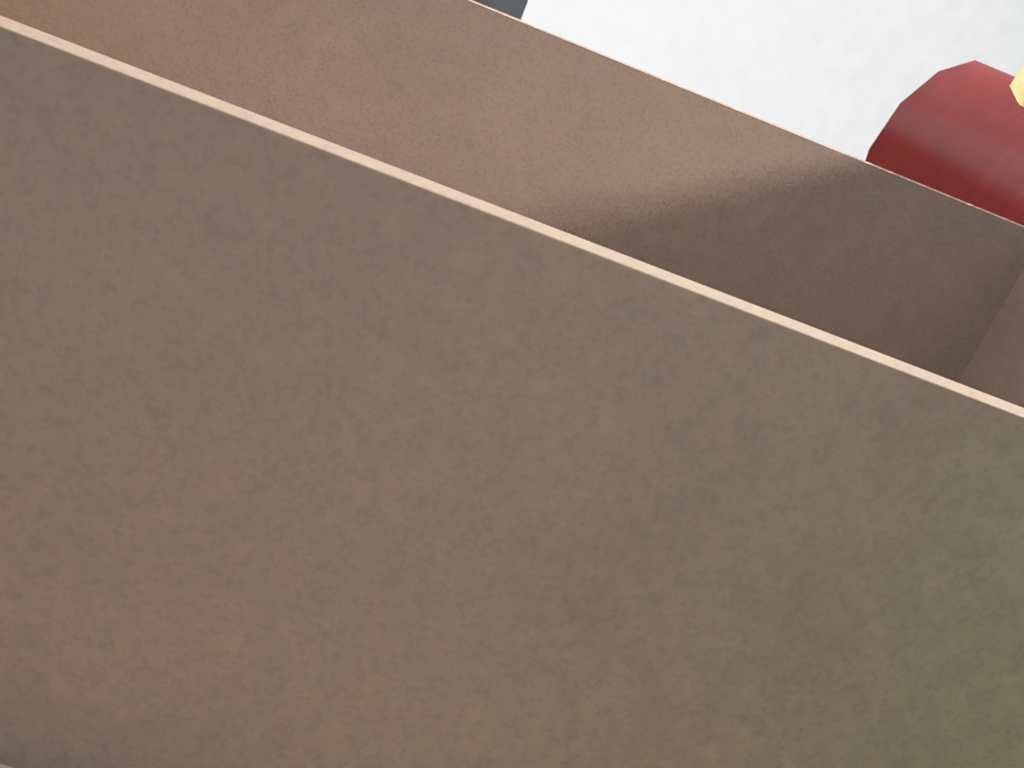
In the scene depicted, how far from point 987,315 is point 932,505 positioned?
0.284m

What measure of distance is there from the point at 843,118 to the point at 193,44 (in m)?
3.185

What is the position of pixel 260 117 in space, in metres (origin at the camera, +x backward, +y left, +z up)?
(-0.168, 0.035, 0.037)

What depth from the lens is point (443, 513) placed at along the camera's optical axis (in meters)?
0.188

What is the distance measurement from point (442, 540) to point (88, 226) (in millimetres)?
70

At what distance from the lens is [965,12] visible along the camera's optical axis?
3361mm

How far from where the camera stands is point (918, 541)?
19.0cm

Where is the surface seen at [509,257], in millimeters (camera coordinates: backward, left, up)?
(-172, 0, 18)

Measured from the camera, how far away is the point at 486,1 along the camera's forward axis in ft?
2.701

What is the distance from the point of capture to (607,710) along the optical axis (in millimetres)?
202

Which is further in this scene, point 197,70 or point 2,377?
point 197,70

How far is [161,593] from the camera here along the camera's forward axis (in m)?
0.193

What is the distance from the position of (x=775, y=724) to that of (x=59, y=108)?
0.482 feet

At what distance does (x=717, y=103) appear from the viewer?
0.415 metres

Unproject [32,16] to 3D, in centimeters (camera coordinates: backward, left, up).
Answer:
(-40.3, 15.9, 12.2)

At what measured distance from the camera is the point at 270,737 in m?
0.204

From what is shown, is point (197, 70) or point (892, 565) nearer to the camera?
point (892, 565)

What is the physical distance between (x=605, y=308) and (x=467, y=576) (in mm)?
49

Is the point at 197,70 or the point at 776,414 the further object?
the point at 197,70

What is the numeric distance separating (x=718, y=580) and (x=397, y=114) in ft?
0.871

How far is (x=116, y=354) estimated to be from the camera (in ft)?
0.581
